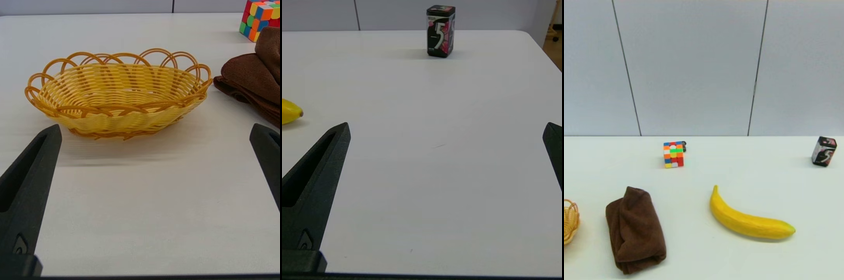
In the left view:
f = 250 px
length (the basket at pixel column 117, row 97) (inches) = 7
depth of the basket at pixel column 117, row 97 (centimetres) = 30
